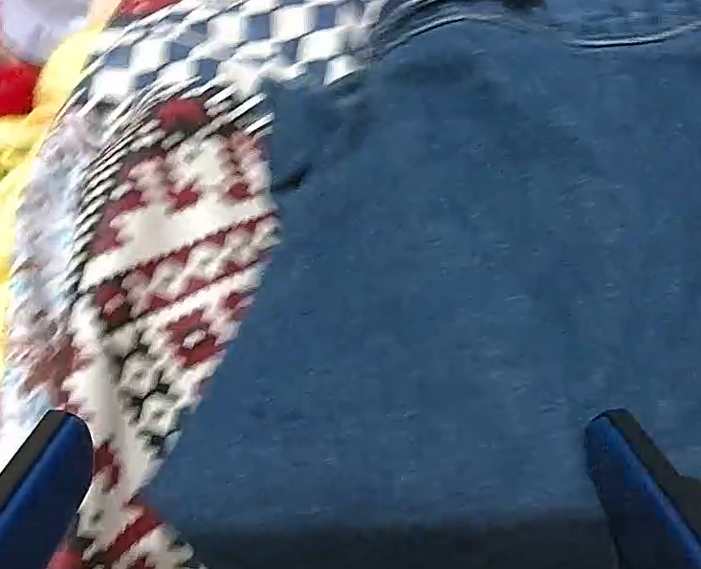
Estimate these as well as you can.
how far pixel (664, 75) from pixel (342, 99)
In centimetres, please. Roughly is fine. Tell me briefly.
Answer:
roughly 11 centimetres
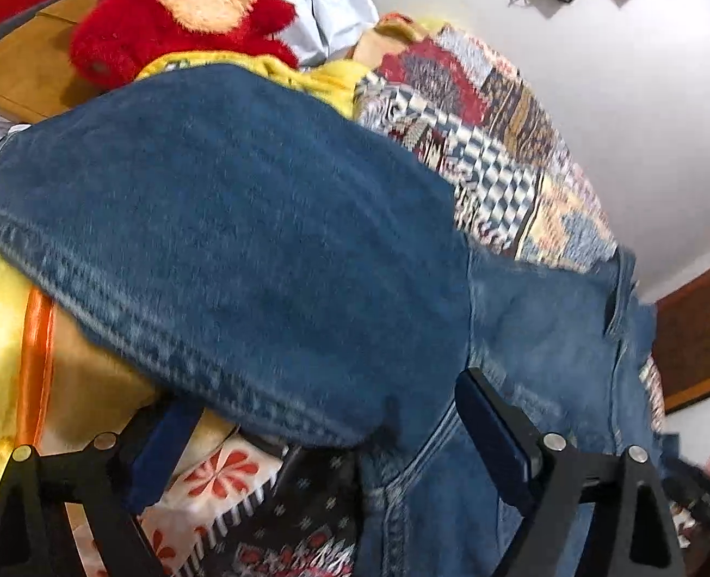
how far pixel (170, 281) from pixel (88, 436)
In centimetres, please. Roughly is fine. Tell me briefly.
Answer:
roughly 6 centimetres
